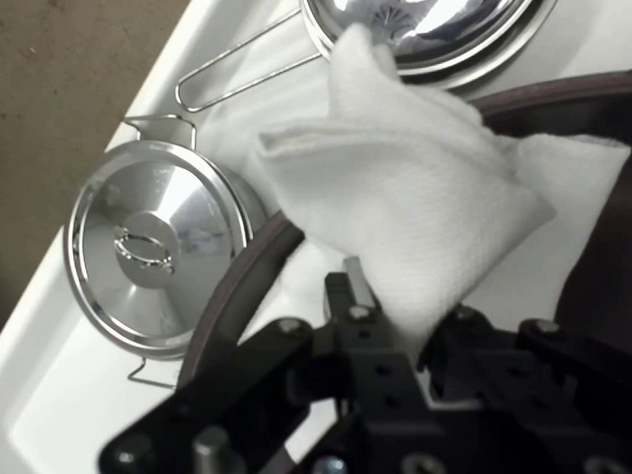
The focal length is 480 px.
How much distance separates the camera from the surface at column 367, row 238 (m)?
0.147 m

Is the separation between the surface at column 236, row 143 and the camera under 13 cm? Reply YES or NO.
NO

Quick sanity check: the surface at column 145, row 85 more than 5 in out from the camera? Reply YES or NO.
YES

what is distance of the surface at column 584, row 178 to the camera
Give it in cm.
15.0 cm

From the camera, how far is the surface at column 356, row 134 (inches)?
5.5 in

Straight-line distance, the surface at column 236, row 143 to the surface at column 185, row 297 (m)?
0.082 m

